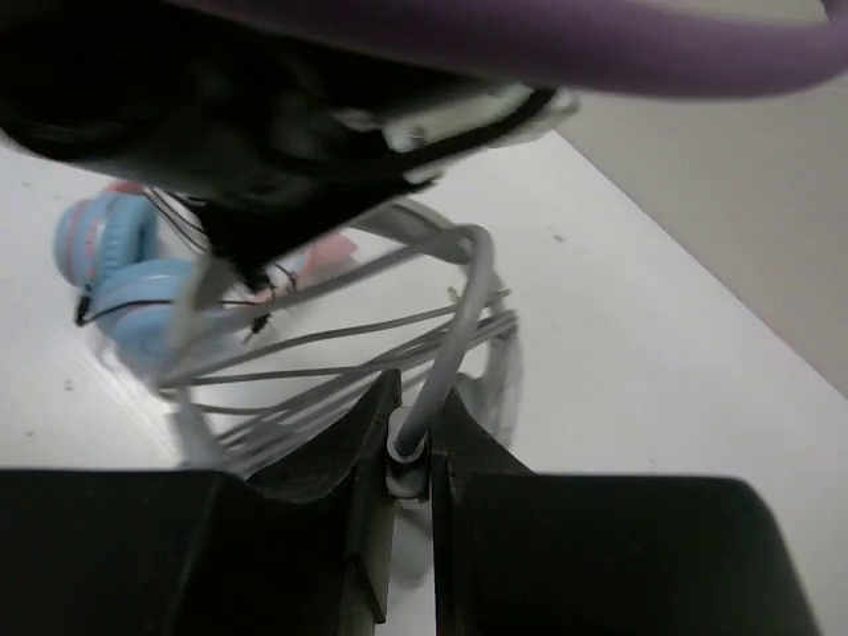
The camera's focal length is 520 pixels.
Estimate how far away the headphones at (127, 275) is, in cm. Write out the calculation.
Real size ≈ 13.1 cm
Opposite edges: (99, 196), (158, 362)
Size in pixels = √((158 - 99)² + (362 - 196)²) = 176 px
Depth = focal length · real size / size in pixels = 520 · 13.1 / 176 = 38.7 cm
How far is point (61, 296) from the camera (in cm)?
41.5
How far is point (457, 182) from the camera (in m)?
0.602
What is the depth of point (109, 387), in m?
0.399
